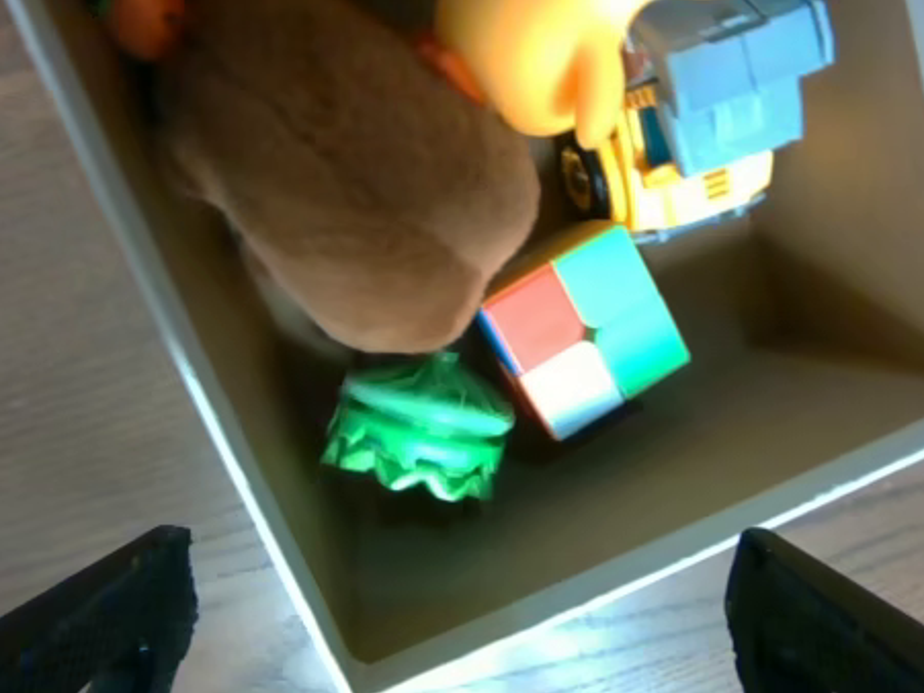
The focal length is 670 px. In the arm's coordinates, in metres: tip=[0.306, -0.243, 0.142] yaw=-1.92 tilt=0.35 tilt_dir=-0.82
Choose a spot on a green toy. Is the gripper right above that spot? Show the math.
Green toy: at (412, 431)
Where the gripper would land: (390, 397)
Gap right in the image ~ 0.007 m
Gap up in the image ~ -0.010 m
Image right, in the arm's axes = (cos(yaw), sin(yaw)) = (cos(-1.92), sin(-1.92)) = (-0.342, -0.940)
Image up, in the arm's axes = (-sin(yaw), cos(yaw)) = (0.940, -0.342)
Move = gap right * image right + gap up * image up = 0.007 * (-0.342, -0.940) + (-0.010) * (0.940, -0.342) = (-0.012, -0.003) m
Goal = tip + move = (0.306, -0.243) + (-0.012, -0.003) = (0.294, -0.246) m
Length of the move = sqrt((-0.012)**2 + (-0.003)**2) = 0.012 m
Lined up (within 0.02 m)? 0.012 < 0.02, so yes
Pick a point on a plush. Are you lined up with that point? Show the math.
Plush: at (355, 185)
Where the gripper would land: (390, 397)
Gap right in the image ~ -0.010 m
Gap up in the image ~ 0.057 m
Image right, in the arm's axes = (cos(yaw), sin(yaw)) = (cos(-1.92), sin(-1.92)) = (-0.342, -0.940)
Image up, in the arm's axes = (-sin(yaw), cos(yaw)) = (0.940, -0.342)
Move = gap right * image right + gap up * image up = -0.010 * (-0.342, -0.940) + 0.057 * (0.940, -0.342) = (0.057, -0.010) m
Goal = tip + move = (0.306, -0.243) + (0.057, -0.010) = (0.363, -0.253) m
Length of the move = sqrt(0.057**2 + (-0.010)**2) = 0.058 m
Lined up (within 0.02 m)? 0.058 >= 0.02, so no
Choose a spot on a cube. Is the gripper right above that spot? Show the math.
Cube: at (582, 329)
Where the gripper would land: (390, 397)
Gap right in the image ~ 0.056 m
Gap up in the image ~ 0.019 m
Image right, in the arm's axes = (cos(yaw), sin(yaw)) = (cos(-1.92), sin(-1.92)) = (-0.342, -0.940)
Image up, in the arm's axes = (-sin(yaw), cos(yaw)) = (0.940, -0.342)
Move = gap right * image right + gap up * image up = 0.056 * (-0.342, -0.940) + 0.019 * (0.940, -0.342) = (-0.001, -0.059) m
Goal = tip + move = (0.306, -0.243) + (-0.001, -0.059) = (0.305, -0.302) m
Length of the move = sqrt((-0.001)**2 + (-0.059)**2) = 0.059 m
Lined up (within 0.02 m)? 0.059 >= 0.02, so no
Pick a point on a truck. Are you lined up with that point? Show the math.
Truck: at (705, 111)
Where the gripper would land: (390, 397)
Gap right in the image ~ 0.080 m
Gap up in the image ~ 0.079 m
Image right, in the arm's axes = (cos(yaw), sin(yaw)) = (cos(-1.92), sin(-1.92)) = (-0.342, -0.940)
Image up, in the arm's axes = (-sin(yaw), cos(yaw)) = (0.940, -0.342)
Move = gap right * image right + gap up * image up = 0.080 * (-0.342, -0.940) + 0.079 * (0.940, -0.342) = (0.047, -0.102) m
Goal = tip + move = (0.306, -0.243) + (0.047, -0.102) = (0.353, -0.345) m
Length of the move = sqrt(0.047**2 + (-0.102)**2) = 0.112 m
Lined up (within 0.02 m)? 0.112 >= 0.02, so no
